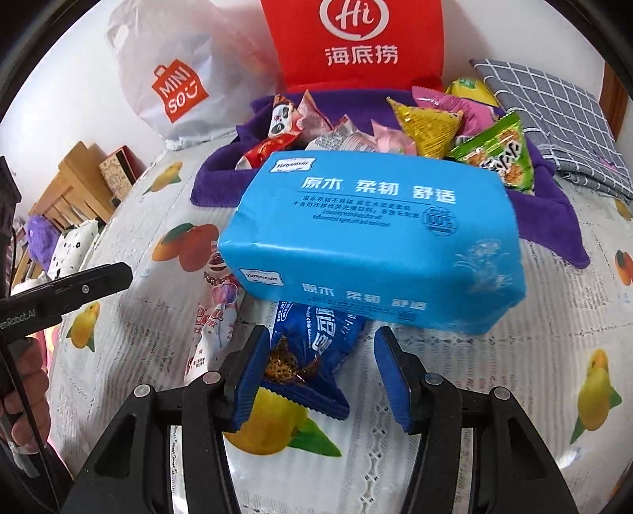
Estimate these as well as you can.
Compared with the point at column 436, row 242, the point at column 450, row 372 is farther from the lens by 0.9 in.
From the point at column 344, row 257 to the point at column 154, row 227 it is 9.7 in.
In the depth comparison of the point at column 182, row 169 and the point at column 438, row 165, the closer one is the point at column 438, row 165.
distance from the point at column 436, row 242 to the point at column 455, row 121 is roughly 6.1 in
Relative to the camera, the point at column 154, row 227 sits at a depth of 9.2 in.
